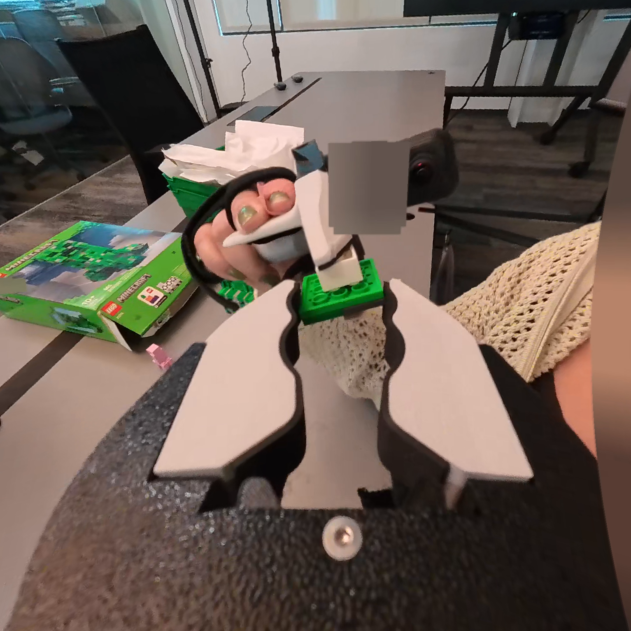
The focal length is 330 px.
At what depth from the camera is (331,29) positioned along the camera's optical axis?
334.2 centimetres

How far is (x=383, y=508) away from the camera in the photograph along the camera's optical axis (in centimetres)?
35.6

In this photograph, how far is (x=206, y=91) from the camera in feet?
12.957

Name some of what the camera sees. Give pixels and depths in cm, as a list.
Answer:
- open green Lego box (85, 284): 56.4 cm
- cream knit sleeve (521, 318): 25.1 cm
- grey table (72, 404): 49.6 cm

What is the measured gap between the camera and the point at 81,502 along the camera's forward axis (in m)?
0.061

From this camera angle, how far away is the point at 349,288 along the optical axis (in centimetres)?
13.0

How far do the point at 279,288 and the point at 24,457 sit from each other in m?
0.512

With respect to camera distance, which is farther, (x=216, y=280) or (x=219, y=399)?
(x=216, y=280)

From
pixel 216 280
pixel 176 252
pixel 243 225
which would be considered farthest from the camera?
pixel 176 252

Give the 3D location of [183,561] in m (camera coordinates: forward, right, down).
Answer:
(0.049, -0.018, 0.035)

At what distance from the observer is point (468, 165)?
258.6cm

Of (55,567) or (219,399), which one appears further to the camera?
(219,399)

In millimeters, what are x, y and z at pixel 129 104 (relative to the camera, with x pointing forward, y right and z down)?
(1275, -693, -794)

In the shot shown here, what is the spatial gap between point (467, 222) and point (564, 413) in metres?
1.924

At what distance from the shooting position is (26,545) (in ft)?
1.234

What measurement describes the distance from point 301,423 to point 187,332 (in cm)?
54.3

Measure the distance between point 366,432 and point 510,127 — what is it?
3830 millimetres

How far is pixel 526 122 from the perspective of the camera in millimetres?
3148
